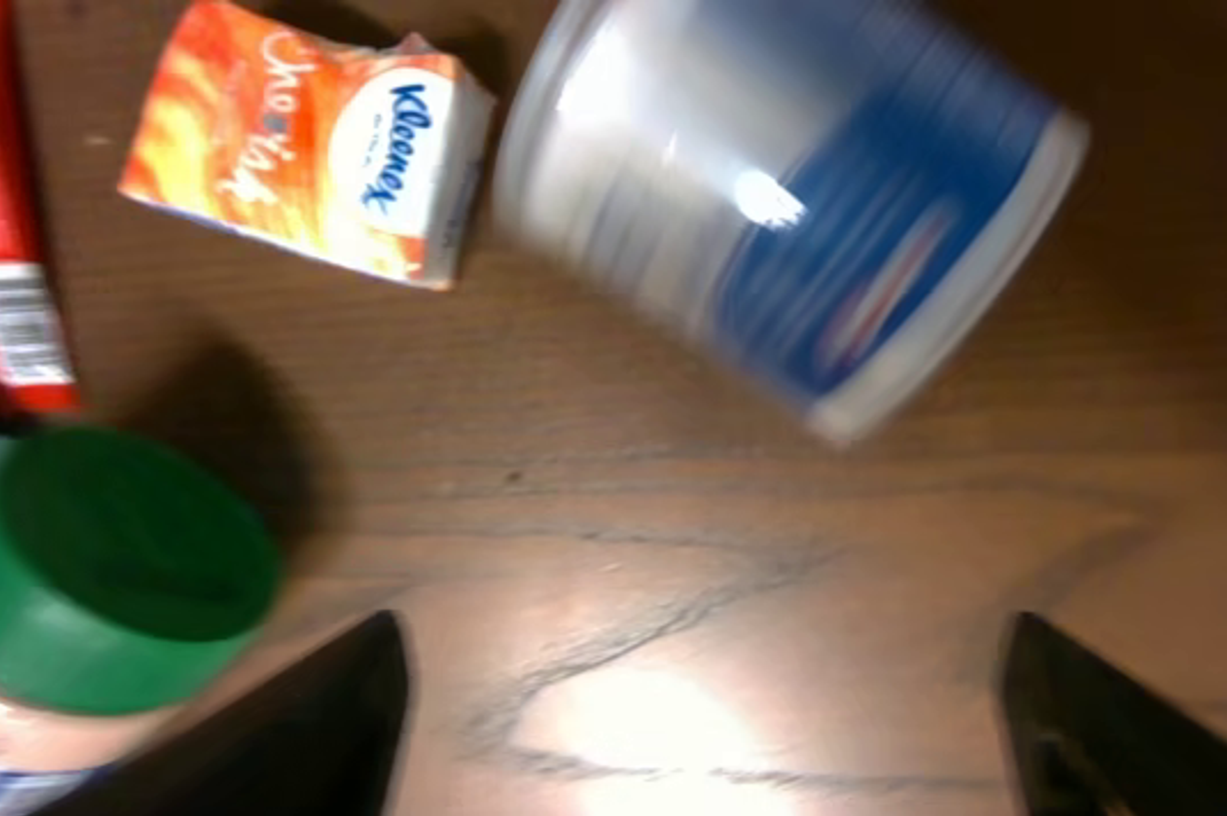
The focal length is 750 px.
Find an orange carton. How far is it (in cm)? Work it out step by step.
Position in the image: (308, 145)
Edges: (282, 243), (343, 46)
Span in pixels = √((343 − 282)² + (243 − 46)²) = 206 px
Physical span ≈ 4.7 cm
Depth = focal length × physical span ÷ span in pixels = 750 × 4.7 ÷ 206 = 17.1 cm
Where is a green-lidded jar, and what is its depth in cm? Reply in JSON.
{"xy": [124, 562], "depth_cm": 16.0}
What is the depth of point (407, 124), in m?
0.163
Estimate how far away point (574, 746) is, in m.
0.202
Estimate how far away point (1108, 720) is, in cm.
7.6
